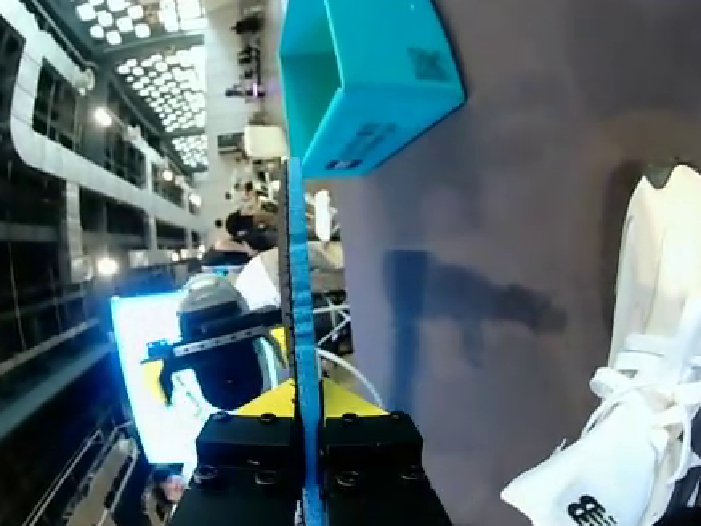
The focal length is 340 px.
Which of the point at (388, 420) and the point at (326, 244) is at the front, depth-wise?
The point at (388, 420) is nearer.
Which of the point at (533, 420) and the point at (158, 95) is at the front, depth-wise?
The point at (533, 420) is nearer.
Which of the point at (132, 400) and the point at (467, 310) is at the front, depth-wise?
The point at (467, 310) is nearer.
